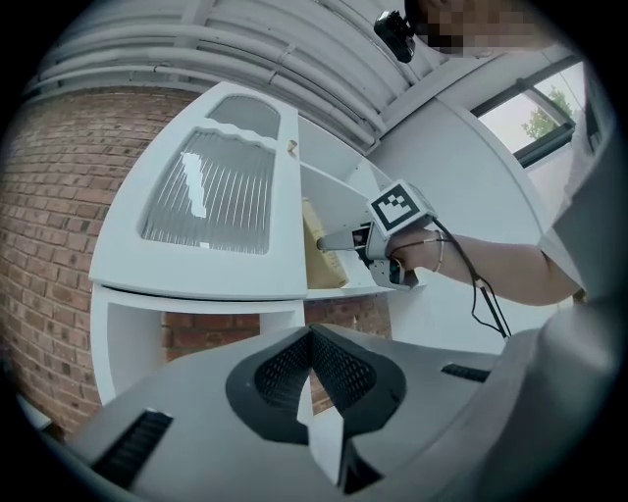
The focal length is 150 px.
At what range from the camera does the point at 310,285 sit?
1.162 feet

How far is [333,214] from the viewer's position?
22.85 inches

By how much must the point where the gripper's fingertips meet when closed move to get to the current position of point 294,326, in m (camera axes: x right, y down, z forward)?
(-0.039, 0.061, 0.102)

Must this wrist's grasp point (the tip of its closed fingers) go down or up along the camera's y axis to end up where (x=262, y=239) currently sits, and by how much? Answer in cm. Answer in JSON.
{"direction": "up", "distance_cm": 7.1}

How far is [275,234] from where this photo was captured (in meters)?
0.225

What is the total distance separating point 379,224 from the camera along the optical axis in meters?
0.190

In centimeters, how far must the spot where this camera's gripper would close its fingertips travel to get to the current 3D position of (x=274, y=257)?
13.1

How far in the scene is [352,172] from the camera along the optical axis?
0.717 meters

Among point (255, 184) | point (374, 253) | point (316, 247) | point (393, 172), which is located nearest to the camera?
point (374, 253)

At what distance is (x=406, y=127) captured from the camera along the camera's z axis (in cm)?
101.0

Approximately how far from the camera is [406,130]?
101.0 centimetres

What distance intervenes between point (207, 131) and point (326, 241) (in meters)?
0.332

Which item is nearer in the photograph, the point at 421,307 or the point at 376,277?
the point at 376,277

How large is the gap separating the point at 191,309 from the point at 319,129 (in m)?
0.706

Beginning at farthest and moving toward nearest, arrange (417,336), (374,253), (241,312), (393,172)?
(393,172) → (417,336) → (374,253) → (241,312)

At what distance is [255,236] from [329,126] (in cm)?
128.6

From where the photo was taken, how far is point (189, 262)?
0.146 metres

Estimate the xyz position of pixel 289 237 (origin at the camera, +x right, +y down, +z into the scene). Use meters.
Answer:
(-0.041, -0.023, 0.239)

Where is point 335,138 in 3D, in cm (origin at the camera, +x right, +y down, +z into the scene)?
(8.9, -49.6, 55.5)

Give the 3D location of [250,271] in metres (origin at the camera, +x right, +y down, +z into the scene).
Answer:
(-0.085, 0.026, 0.187)

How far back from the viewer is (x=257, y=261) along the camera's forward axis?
0.197m

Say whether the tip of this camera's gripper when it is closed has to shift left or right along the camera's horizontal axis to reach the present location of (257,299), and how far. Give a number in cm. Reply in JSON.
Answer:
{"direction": "left", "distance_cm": 8.5}

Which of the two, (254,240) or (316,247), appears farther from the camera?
(316,247)

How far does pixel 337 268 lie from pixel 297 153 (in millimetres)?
294

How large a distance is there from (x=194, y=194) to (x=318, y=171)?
1.019 feet

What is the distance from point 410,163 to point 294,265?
1347mm

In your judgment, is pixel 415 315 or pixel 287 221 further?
pixel 415 315
